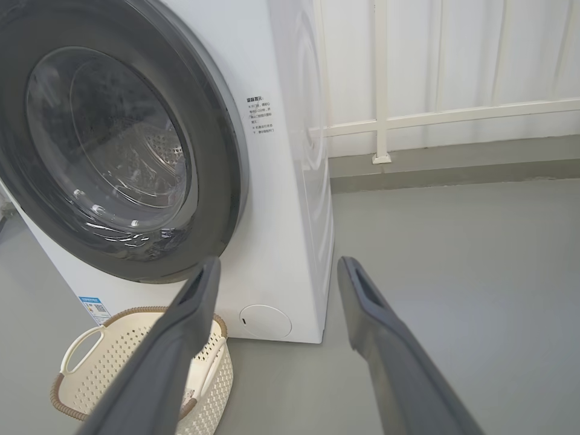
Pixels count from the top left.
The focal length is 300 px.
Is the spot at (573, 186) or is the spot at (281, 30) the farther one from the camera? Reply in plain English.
The spot at (573, 186), I'd say.
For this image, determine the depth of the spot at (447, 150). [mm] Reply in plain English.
It's 1170 mm away.
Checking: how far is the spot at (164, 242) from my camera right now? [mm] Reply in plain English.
Approximately 475 mm.
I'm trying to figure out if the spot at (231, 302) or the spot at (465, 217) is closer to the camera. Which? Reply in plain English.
The spot at (231, 302) is nearer.
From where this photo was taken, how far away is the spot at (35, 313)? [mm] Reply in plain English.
810 mm.
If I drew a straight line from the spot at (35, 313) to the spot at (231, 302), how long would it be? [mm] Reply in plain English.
Roughly 709 mm.
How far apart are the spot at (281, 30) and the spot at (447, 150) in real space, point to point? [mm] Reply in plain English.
It's about 1026 mm.
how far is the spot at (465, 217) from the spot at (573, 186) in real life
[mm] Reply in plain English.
Roughly 399 mm in a straight line.
